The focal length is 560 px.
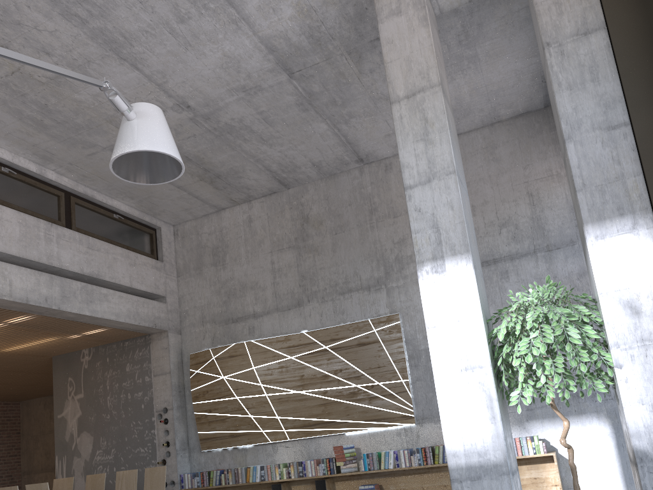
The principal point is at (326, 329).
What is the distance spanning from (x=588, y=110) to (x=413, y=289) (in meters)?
4.03

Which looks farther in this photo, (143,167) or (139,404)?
(139,404)

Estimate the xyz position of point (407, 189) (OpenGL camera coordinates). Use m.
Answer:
(0.62, 1.06, -4.24)

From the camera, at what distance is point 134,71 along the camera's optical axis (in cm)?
566

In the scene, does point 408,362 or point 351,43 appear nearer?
point 351,43

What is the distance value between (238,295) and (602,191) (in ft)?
19.8

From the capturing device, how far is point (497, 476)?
3.72 meters

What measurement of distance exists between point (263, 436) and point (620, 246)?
5.76m

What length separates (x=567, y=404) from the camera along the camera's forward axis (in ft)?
13.7

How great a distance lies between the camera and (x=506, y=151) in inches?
291

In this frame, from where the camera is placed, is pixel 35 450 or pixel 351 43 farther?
pixel 35 450

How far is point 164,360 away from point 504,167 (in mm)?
5736

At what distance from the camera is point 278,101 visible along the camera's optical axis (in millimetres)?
6445

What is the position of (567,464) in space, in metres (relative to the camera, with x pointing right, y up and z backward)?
(2.85, -1.60, -6.63)

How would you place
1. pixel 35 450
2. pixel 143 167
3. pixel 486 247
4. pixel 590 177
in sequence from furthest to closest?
pixel 35 450 → pixel 486 247 → pixel 590 177 → pixel 143 167

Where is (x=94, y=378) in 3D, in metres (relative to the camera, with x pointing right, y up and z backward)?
(-3.89, -0.83, -9.36)

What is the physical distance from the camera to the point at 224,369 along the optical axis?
27.4 feet

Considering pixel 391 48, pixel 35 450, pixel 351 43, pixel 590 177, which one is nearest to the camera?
pixel 590 177

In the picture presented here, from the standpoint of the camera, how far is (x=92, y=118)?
20.8ft

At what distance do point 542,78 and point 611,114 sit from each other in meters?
3.35

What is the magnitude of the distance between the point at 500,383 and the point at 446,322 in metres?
0.56

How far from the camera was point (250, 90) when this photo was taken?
619 cm

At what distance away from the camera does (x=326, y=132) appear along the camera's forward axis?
7.21 meters
